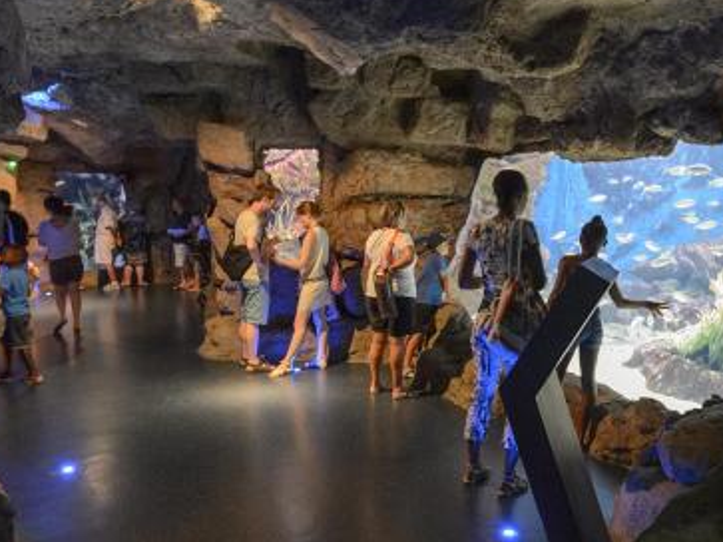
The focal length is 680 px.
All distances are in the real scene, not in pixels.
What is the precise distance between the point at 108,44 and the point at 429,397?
5574 millimetres

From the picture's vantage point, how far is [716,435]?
309 centimetres

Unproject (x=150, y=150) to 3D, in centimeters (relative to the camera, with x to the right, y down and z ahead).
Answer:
(-554, -316, 1836)

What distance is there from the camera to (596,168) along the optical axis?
65.5 meters

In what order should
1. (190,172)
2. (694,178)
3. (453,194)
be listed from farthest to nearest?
(694,178) → (190,172) → (453,194)

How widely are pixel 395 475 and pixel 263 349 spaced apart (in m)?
4.48

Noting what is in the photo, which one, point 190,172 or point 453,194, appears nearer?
point 453,194

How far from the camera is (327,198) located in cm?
1012

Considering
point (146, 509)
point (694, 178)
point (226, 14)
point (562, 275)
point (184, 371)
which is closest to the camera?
point (146, 509)

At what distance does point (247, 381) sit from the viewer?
778cm

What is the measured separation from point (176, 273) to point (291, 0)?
15873 mm

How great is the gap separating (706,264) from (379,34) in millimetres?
34866

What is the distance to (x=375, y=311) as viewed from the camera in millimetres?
7573

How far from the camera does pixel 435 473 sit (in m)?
5.00

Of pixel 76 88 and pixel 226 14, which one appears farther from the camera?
pixel 76 88

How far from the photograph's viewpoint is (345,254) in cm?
975

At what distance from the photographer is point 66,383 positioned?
7512 millimetres

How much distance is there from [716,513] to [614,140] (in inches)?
273

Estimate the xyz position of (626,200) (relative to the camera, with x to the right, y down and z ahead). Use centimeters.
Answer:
(2372, -629, 6009)

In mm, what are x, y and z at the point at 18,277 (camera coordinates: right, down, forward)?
(-3522, 80, 7179)

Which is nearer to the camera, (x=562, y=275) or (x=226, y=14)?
(x=562, y=275)

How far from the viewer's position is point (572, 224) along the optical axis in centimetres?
6343

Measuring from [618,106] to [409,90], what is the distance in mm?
2437
